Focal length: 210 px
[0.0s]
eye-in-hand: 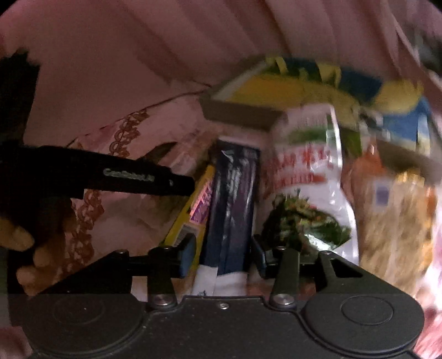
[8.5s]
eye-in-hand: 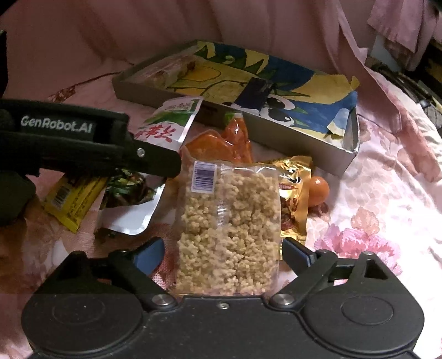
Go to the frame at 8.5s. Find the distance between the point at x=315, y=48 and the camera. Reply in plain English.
It's roughly 0.308 m from the lens.
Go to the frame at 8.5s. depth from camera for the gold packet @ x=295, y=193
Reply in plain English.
Somewhere near 0.174 m.
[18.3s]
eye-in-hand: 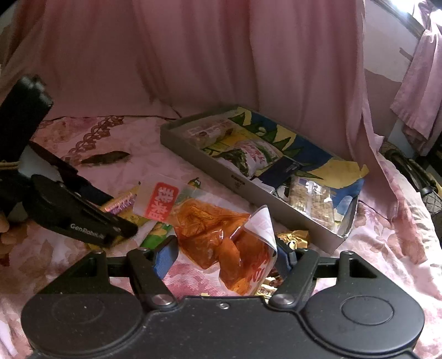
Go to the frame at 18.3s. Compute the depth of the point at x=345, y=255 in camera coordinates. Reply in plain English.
Around 0.082 m.
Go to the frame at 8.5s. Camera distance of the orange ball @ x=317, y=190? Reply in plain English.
Roughly 0.174 m.
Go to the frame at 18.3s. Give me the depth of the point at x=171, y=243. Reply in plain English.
It's 0.116 m away.
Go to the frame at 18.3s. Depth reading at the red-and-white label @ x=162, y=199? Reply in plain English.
0.130 m or so.
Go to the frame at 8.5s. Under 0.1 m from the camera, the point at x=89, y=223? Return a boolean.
false
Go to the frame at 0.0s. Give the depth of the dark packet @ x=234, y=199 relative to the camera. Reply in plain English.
It's about 0.173 m away.
